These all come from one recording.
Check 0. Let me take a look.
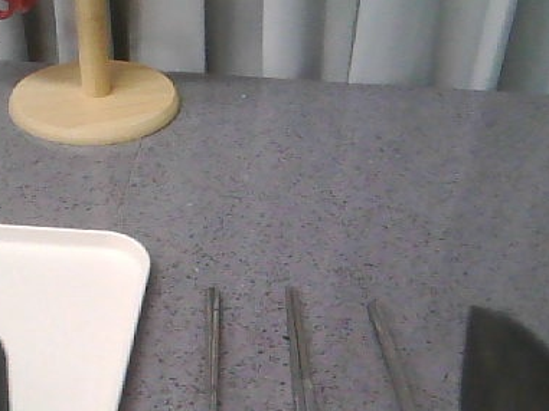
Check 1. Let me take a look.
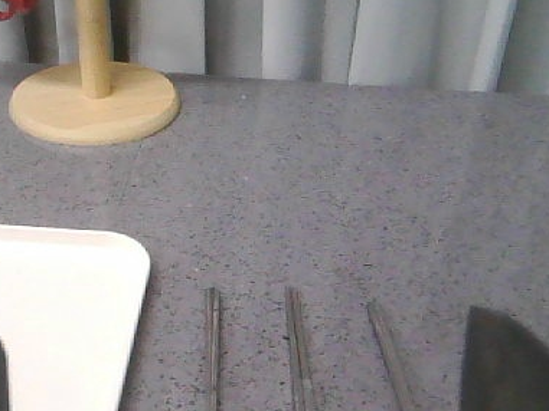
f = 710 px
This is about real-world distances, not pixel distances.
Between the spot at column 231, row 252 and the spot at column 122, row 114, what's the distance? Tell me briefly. I'd say 19.3 centimetres.
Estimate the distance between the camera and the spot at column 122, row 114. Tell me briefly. Its depth is about 59.7 centimetres.
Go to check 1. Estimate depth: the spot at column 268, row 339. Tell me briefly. 41.2 centimetres, roughly.
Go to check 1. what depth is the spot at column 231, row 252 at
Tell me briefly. Its depth is about 47.4 centimetres.
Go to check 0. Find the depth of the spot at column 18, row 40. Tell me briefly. Depth: 69.5 centimetres.
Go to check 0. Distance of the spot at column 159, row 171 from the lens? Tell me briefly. 54.5 centimetres from the camera.
